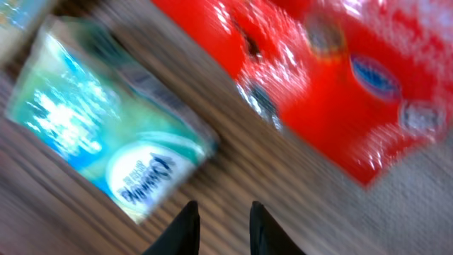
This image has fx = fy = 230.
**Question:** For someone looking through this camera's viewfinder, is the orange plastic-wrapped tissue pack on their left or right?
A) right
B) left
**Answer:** A

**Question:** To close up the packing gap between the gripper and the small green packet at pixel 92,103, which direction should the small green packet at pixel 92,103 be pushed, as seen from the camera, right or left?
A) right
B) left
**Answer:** A

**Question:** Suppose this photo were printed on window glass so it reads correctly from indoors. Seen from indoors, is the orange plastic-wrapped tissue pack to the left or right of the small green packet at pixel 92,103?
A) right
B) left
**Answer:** A

